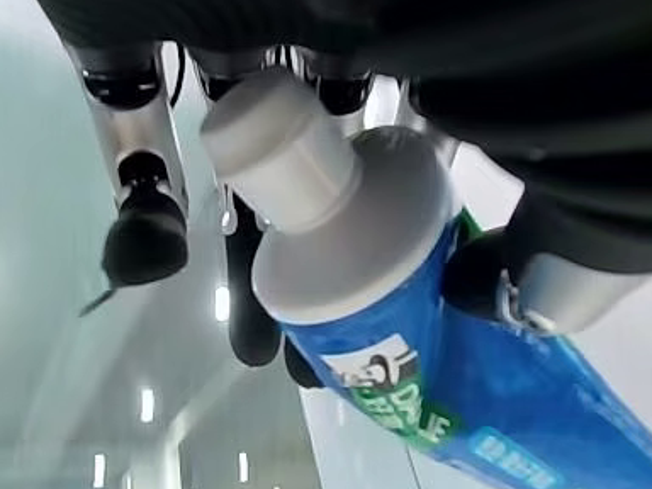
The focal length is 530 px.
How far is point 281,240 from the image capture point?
10.2 cm

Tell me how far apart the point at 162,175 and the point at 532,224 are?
0.261 feet

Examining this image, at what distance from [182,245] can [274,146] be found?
40 millimetres

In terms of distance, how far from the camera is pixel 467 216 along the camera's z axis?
0.115m

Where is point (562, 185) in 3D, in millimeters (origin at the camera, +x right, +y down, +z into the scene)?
(31, -7, 72)

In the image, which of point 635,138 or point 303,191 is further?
point 303,191

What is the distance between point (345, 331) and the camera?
10.1 centimetres

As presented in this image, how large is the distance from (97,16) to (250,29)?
2.4cm

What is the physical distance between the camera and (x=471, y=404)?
0.129 meters

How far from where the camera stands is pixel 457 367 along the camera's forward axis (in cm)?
12.4

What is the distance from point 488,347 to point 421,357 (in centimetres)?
1.7

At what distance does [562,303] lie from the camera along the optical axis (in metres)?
0.092

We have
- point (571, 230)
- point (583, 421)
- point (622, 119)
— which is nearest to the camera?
point (622, 119)

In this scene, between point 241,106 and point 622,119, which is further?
point 241,106

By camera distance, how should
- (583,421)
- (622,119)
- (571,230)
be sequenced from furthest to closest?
(583,421) → (571,230) → (622,119)

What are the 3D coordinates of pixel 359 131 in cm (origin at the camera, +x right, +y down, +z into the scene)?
(0.7, -2.4, 11.7)

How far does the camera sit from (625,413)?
0.135 metres

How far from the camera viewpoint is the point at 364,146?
0.111m

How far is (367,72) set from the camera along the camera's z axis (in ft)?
0.401

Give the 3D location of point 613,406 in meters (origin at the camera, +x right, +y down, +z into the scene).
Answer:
(0.071, 0.041, 0.134)

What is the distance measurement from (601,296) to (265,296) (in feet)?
0.194

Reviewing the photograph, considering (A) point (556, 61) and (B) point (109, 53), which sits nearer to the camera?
(A) point (556, 61)

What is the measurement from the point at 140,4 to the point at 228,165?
27 millimetres
